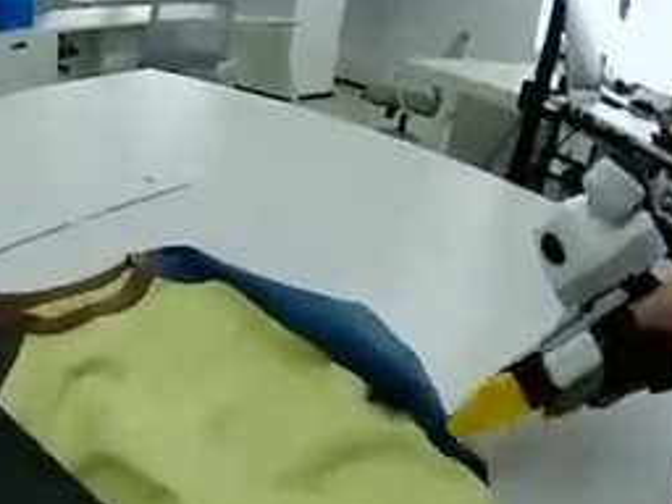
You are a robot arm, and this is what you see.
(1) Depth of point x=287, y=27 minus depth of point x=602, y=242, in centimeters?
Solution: approx. 362.5 cm
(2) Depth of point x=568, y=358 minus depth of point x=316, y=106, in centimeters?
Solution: approx. -434.5 cm
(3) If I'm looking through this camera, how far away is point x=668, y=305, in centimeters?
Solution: approx. 29.9 cm
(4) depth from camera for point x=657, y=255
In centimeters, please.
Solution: approx. 31.7 cm
